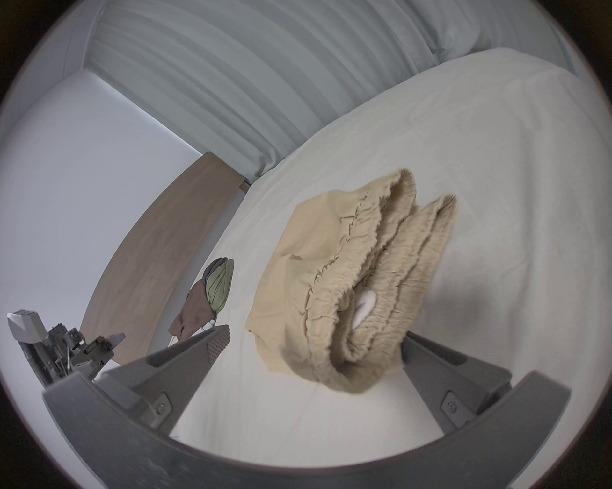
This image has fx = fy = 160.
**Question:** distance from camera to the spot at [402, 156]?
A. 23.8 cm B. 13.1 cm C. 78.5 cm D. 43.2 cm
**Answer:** A.

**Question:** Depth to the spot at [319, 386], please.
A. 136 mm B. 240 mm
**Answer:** A.

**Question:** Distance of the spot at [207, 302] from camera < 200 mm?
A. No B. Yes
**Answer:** A.

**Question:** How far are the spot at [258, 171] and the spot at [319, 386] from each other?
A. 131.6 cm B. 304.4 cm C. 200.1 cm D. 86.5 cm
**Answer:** A.

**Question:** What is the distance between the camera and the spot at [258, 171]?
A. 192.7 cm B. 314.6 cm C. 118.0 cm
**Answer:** C.

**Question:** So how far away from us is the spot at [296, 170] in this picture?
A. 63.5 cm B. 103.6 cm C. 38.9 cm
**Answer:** A.

